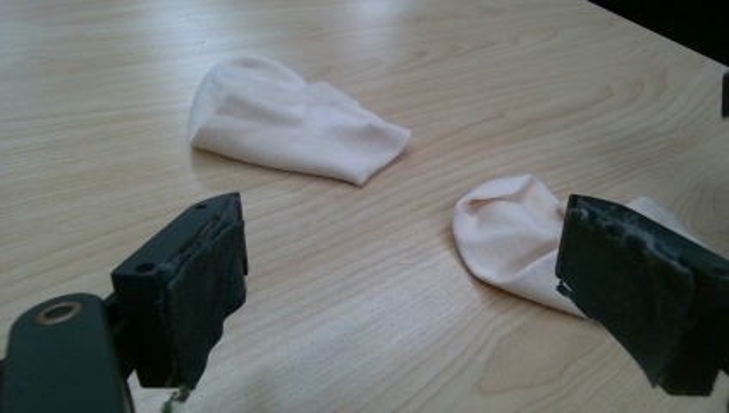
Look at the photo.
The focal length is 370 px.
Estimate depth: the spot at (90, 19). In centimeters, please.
27.1 cm.
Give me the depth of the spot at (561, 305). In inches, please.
6.2 in.
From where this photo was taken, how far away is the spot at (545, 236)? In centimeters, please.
17.6 cm.
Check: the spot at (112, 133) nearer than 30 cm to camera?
Yes.
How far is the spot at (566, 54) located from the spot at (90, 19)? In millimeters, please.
408 mm.
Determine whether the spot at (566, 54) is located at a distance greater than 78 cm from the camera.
No.
